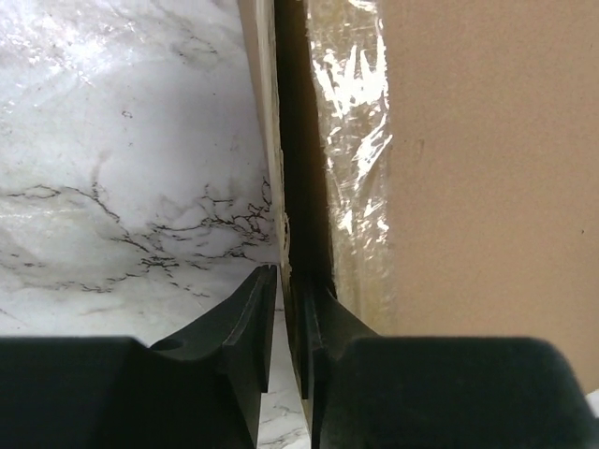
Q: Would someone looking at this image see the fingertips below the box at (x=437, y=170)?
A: yes
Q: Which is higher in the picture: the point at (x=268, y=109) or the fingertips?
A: the point at (x=268, y=109)
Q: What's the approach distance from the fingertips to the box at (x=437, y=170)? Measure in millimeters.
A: 58
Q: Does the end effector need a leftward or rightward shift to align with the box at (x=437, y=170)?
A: right
